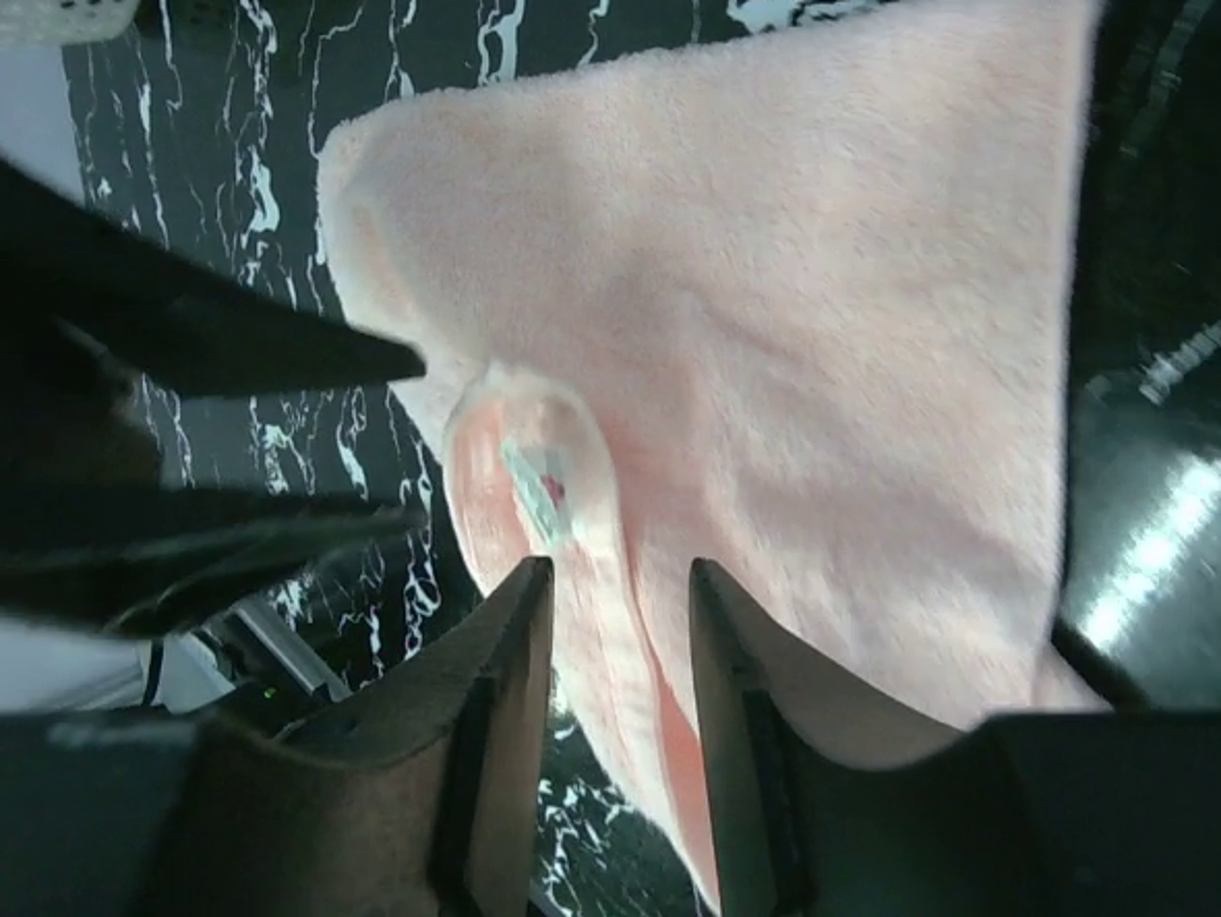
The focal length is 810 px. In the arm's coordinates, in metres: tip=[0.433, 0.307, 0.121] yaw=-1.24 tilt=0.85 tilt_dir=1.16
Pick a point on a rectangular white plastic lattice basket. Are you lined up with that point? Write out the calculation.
Rectangular white plastic lattice basket: at (56, 3)
Where the gripper would land if it went straight down: (841, 449)
Gap right in the picture ≈ -0.389 m
Gap up in the picture ≈ 0.149 m
Picture right, in the arm's axes = (cos(yaw), sin(yaw)) = (cos(-1.24), sin(-1.24)) = (0.325, -0.946)
Picture up, in the arm's axes = (-sin(yaw), cos(yaw)) = (0.946, 0.325)
Move = gap right × picture right + gap up × picture up = -0.389 × (0.325, -0.946) + 0.149 × (0.946, 0.325) = (0.015, 0.416) m
New position = tip + move = (0.433, 0.307) + (0.015, 0.416) = (0.448, 0.723) m
Distance to move = √(0.015² + 0.416²) = 0.416 m
Lined up (within 0.02 m)? 0.416 ≥ 0.02, so no
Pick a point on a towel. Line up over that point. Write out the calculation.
Towel: at (729, 297)
Where the gripper would land if it went straight down: (841, 449)
Gap right in the picture ≈ -0.040 m
Gap up in the picture ≈ 0.036 m
Picture right, in the arm's axes = (cos(yaw), sin(yaw)) = (cos(-1.24), sin(-1.24)) = (0.325, -0.946)
Picture up, in the arm's axes = (-sin(yaw), cos(yaw)) = (0.946, 0.325)
Move = gap right × picture right + gap up × picture up = -0.040 × (0.325, -0.946) + 0.036 × (0.946, 0.325) = (0.021, 0.050) m
New position = tip + move = (0.433, 0.307) + (0.021, 0.050) = (0.454, 0.357) m
Distance to move = √(0.021² + 0.050²) = 0.054 m
Already lined up (within 0.02 m)? 0.054 ≥ 0.02, so no
